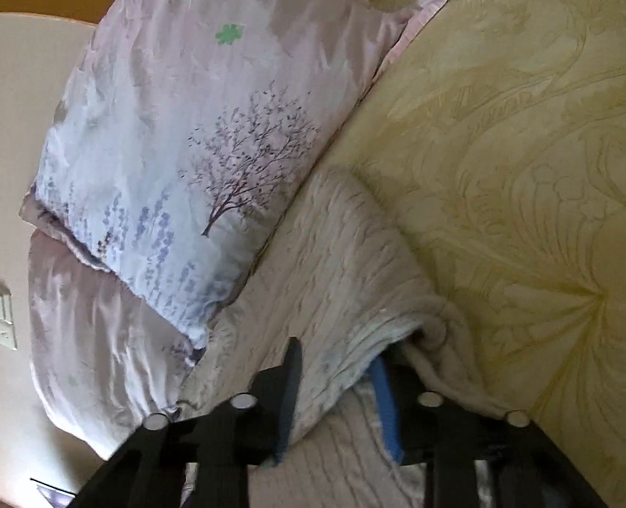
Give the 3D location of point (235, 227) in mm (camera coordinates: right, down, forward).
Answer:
(-68, -23, 251)

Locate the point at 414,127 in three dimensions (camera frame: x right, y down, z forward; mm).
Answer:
(62, -80, 163)

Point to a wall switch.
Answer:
[2, 314]

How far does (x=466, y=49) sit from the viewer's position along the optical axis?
143 mm

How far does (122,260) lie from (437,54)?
364 mm

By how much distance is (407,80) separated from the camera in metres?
0.187

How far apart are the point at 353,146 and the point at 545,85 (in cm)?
14.8

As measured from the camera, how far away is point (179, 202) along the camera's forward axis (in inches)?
9.40

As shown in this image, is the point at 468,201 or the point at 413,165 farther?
the point at 413,165

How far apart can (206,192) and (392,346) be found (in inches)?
7.95

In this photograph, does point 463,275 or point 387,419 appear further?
point 463,275

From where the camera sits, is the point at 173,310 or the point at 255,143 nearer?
the point at 255,143

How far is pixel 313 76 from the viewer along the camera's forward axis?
0.660 feet

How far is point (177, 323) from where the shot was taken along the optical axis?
307 mm

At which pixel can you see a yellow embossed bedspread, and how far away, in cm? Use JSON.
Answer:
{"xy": [574, 199], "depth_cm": 7.3}

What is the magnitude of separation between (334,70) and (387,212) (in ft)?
0.445

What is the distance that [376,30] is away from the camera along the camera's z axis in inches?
8.05

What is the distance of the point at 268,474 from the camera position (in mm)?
154

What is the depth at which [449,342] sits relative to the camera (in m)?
0.094
